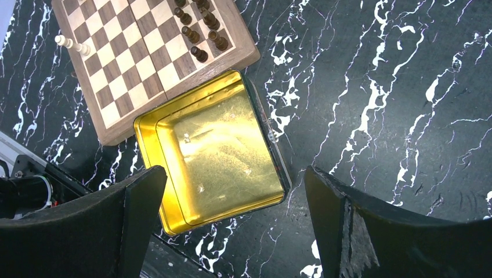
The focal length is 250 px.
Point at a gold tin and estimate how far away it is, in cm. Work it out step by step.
Location: (205, 137)
Edge pixels: (191, 90), (230, 216)
Apparent size = √((230 - 191)² + (216 - 90)²) = 132 px
Real size ≈ 18.1 cm
Distance from the camera = focal length × real size / apparent size = 250 × 18.1 / 132 = 34.3 cm
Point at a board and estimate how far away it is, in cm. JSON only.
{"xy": [138, 69], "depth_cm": 37.9}
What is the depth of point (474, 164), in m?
0.27
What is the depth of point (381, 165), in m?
0.30
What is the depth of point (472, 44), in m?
0.27
